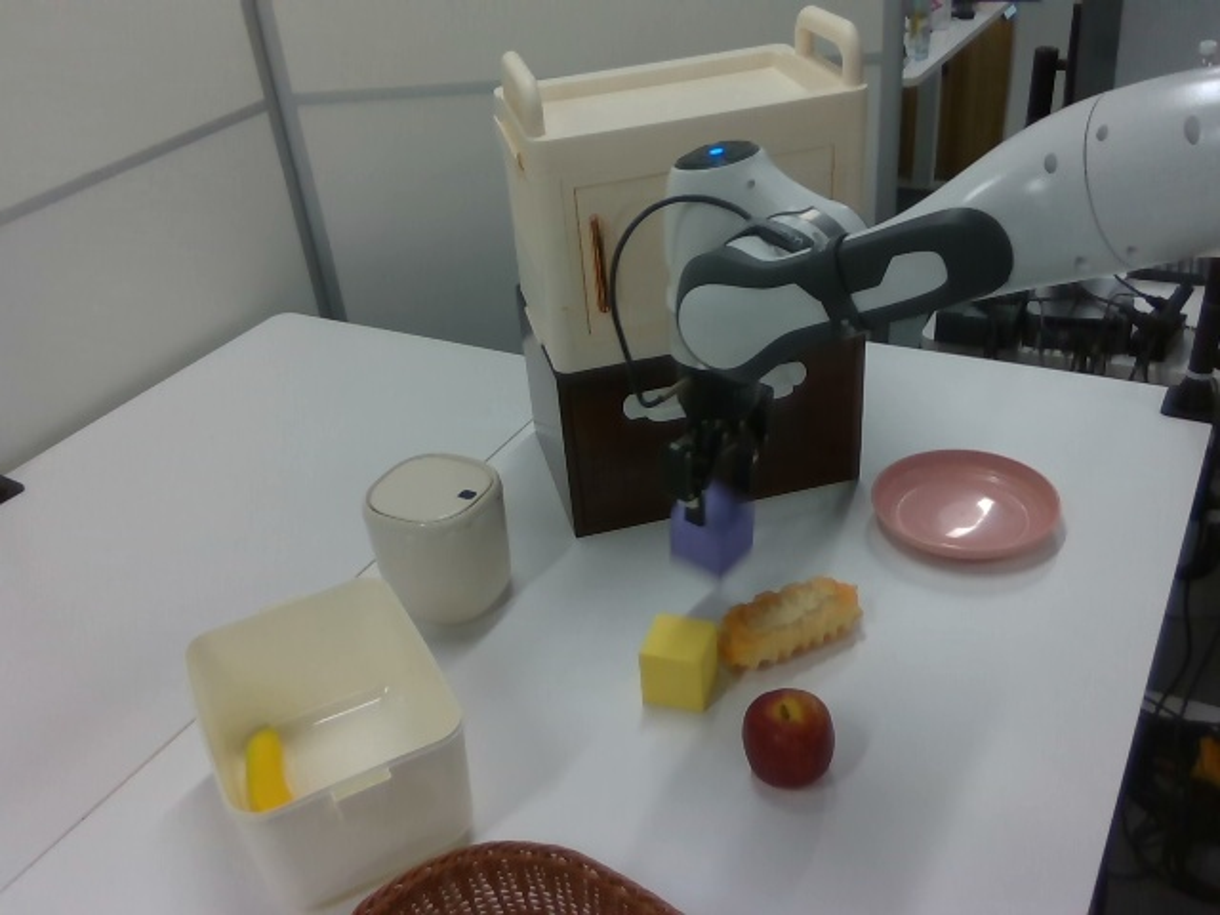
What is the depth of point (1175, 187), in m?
0.65
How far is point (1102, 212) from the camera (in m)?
0.68
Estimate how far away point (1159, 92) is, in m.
0.66
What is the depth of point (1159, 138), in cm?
65.0
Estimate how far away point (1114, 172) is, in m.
0.67
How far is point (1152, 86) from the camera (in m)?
0.67
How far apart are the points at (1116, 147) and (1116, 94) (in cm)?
4.5
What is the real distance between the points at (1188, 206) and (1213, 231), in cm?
2.3
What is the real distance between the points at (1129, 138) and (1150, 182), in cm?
2.9
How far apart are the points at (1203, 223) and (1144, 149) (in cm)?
5.3
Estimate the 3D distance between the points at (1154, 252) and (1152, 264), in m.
0.02
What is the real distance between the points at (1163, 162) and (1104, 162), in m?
0.03
